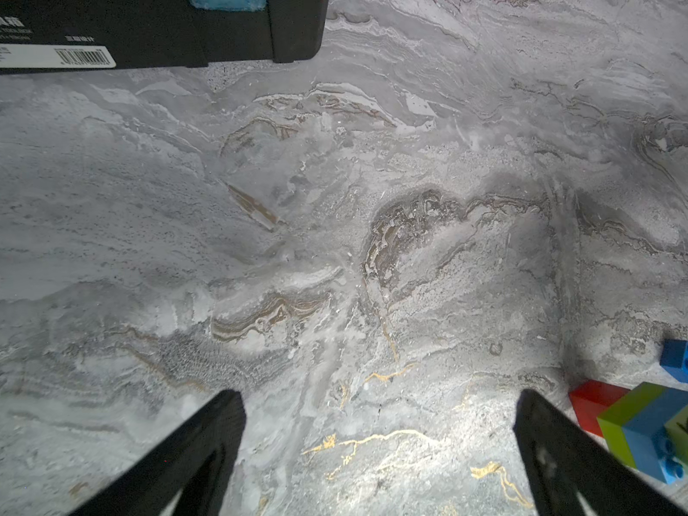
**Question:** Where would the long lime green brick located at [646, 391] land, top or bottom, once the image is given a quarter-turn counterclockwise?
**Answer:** top

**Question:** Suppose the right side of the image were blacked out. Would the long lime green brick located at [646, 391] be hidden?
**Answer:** yes

